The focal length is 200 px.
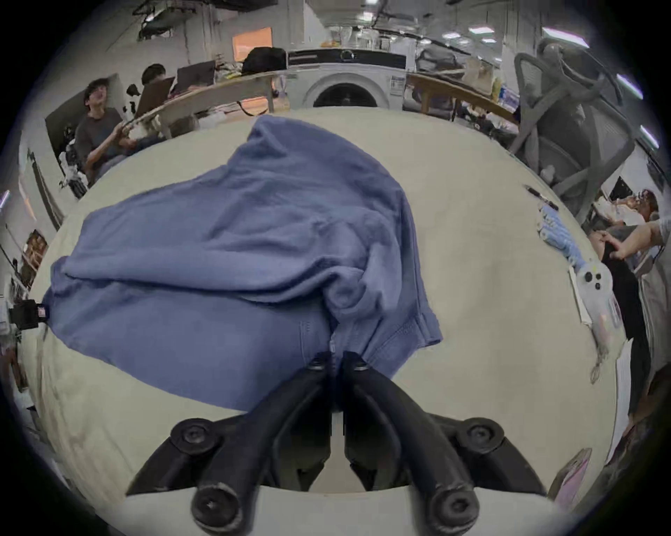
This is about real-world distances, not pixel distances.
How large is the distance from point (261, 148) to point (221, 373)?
0.216 meters

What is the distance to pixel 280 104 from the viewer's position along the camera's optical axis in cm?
84.3

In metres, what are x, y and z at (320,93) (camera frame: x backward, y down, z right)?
(-0.751, -0.888, -0.075)

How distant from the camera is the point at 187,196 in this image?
0.603 ft

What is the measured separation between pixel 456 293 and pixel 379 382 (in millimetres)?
98

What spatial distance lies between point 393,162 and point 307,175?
5.49 inches

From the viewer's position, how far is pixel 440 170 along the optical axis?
246 mm

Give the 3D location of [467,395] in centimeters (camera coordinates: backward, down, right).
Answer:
(-8.9, 8.0, 8.2)

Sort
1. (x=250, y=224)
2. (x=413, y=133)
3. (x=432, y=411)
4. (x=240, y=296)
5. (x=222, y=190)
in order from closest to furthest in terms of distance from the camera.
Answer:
(x=432, y=411)
(x=240, y=296)
(x=250, y=224)
(x=222, y=190)
(x=413, y=133)

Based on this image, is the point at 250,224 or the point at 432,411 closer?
the point at 432,411

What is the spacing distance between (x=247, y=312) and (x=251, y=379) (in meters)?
0.045

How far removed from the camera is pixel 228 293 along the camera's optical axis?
13.2 centimetres

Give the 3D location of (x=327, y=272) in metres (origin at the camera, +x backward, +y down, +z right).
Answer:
(-0.129, 0.002, -0.005)

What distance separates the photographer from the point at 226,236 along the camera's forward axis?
0.498 feet

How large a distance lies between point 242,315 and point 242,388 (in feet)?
0.160

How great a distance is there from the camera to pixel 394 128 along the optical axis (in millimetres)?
377

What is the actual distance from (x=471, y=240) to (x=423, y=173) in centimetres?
12.6

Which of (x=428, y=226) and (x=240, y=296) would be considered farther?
(x=428, y=226)

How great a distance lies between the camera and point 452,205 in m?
0.194

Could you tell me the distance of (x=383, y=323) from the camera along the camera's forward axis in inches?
4.66

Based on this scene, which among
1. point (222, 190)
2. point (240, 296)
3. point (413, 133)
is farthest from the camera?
point (413, 133)

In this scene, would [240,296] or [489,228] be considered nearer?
[240,296]

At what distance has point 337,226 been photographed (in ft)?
0.497
